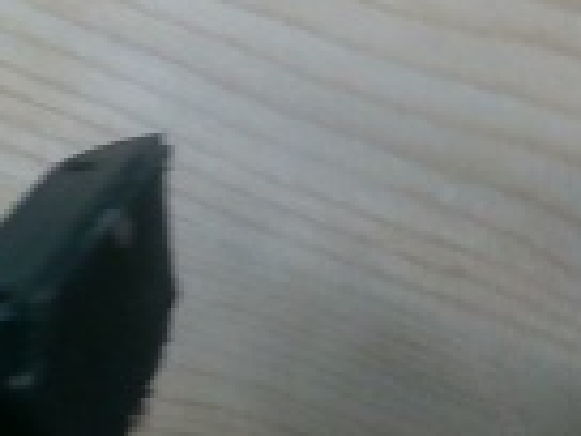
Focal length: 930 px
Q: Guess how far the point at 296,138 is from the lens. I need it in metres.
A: ~0.140 m
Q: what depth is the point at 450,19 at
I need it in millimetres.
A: ~148 mm
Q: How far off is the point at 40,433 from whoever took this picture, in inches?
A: ~2.8 in
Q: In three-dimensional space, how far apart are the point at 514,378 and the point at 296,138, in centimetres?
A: ~4.7 cm
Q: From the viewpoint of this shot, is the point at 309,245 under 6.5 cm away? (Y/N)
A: N
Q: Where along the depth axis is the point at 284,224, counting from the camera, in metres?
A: ~0.135 m
